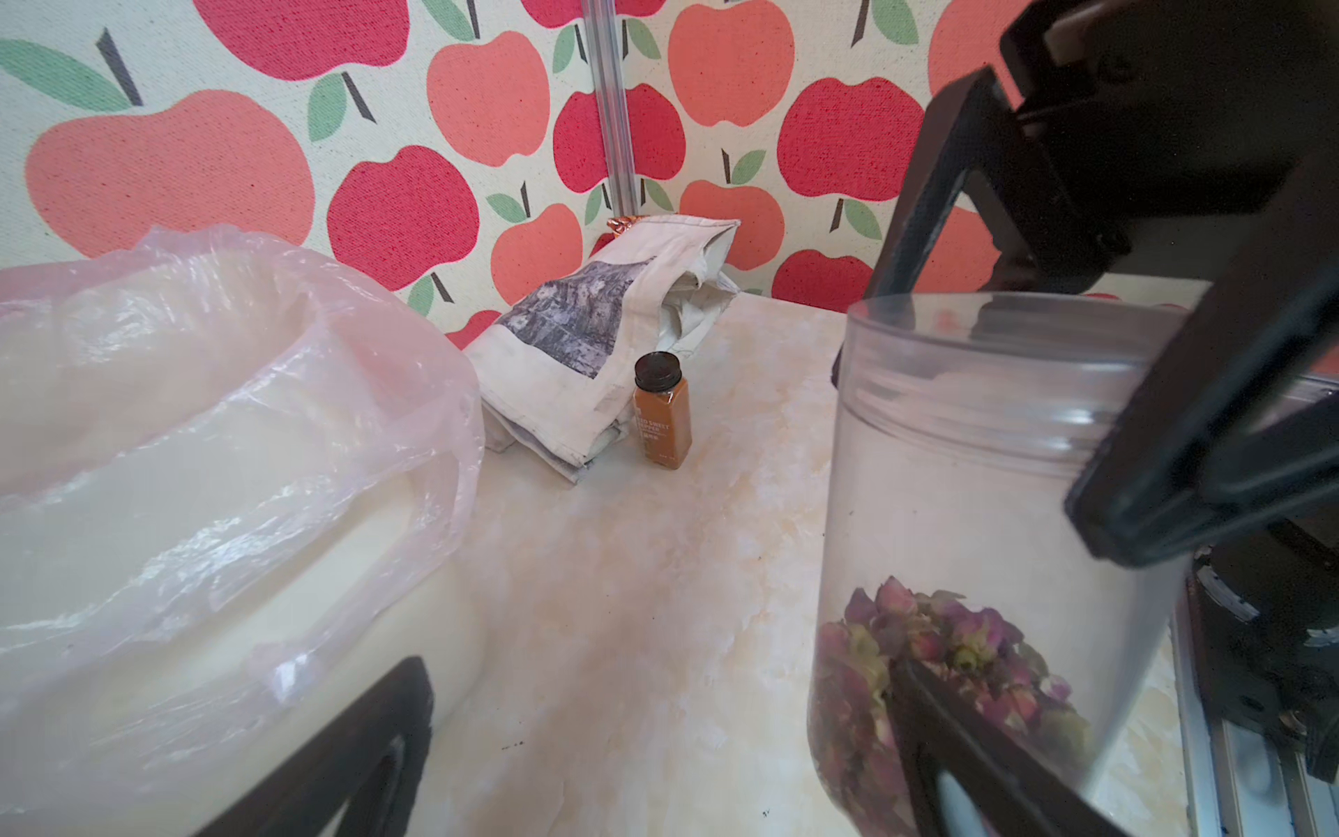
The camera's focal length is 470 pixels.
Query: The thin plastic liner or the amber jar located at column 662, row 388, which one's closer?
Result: thin plastic liner
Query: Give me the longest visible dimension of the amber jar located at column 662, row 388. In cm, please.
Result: 10.9
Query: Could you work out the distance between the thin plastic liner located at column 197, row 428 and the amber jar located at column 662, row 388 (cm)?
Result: 30.4
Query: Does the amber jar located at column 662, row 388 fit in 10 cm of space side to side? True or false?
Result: True.
